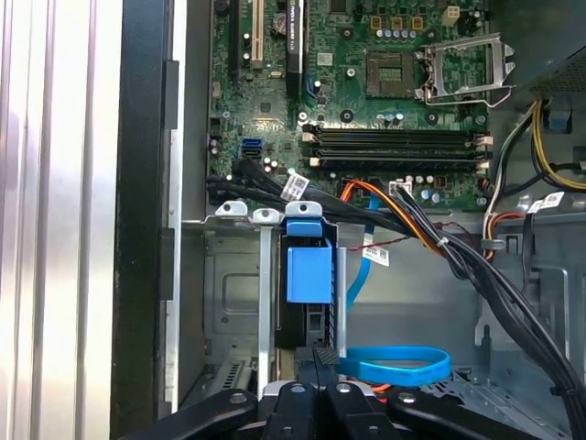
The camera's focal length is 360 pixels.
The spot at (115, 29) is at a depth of 339 millimeters.
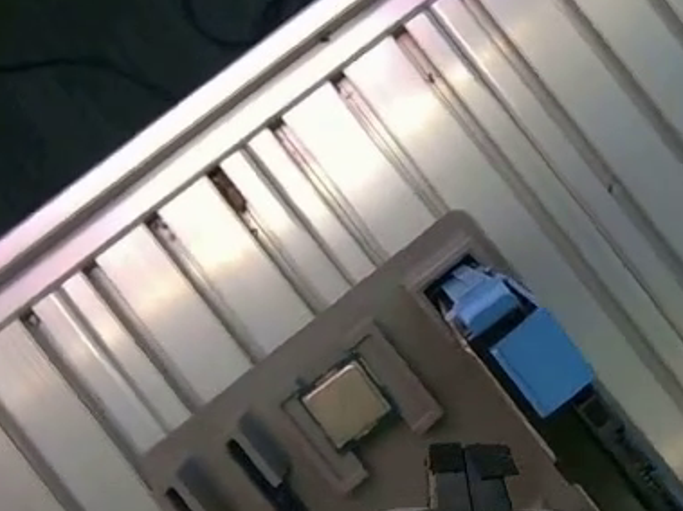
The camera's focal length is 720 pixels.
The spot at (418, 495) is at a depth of 361 millimeters.
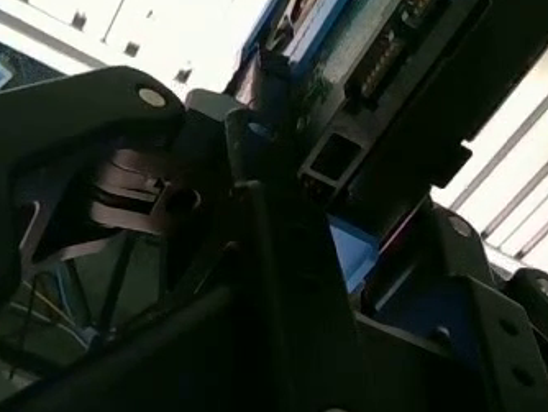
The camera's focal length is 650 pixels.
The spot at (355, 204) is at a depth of 124 millimeters.
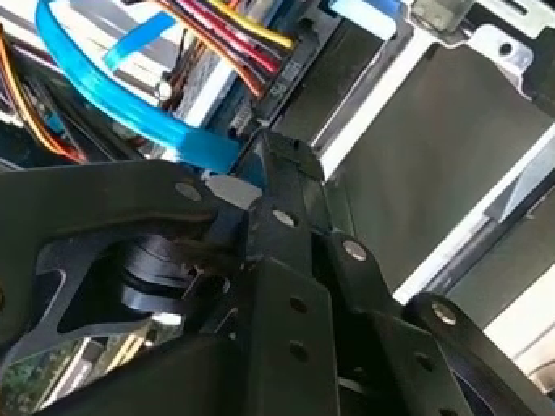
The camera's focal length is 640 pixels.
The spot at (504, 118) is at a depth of 206 millimeters.
